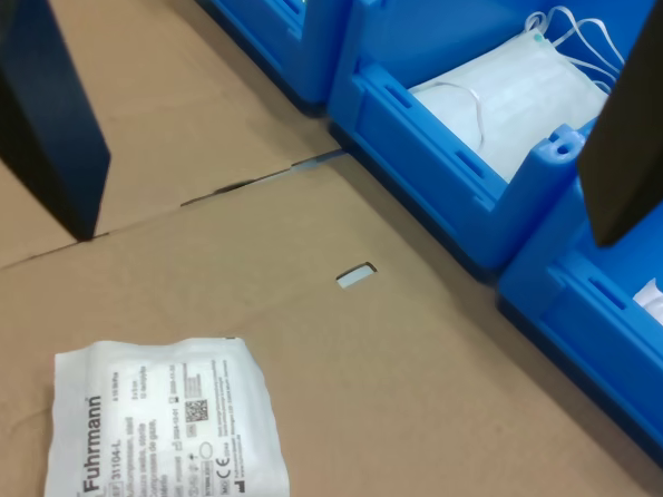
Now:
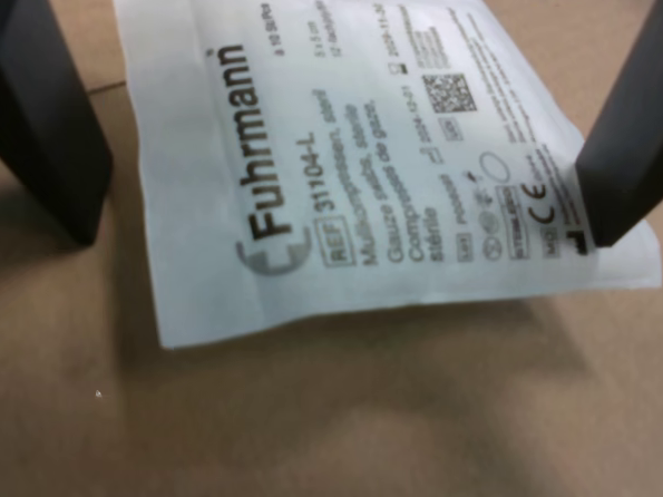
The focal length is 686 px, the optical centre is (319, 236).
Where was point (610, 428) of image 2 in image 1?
out of view
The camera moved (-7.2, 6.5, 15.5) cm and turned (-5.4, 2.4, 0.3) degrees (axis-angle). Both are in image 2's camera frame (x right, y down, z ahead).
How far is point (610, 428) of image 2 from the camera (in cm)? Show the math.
In image 1: out of view, so can't triangulate
Estimated depth ≈ 12.6 cm
